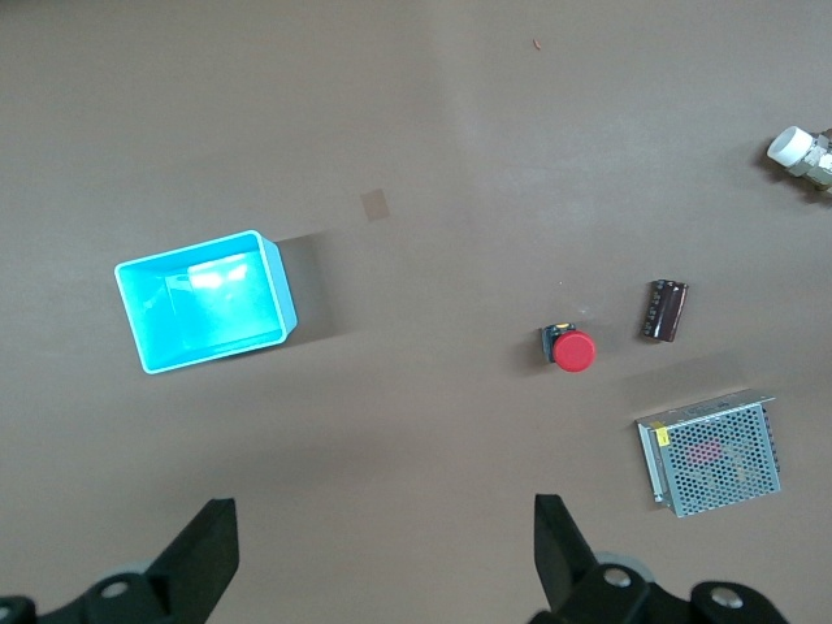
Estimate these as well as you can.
the red button in-plane gripper correction ... 15.3 cm right; 1.1 cm up
the red button forward offset from fingertips along the gripper's pointing direction ... 29.9 cm
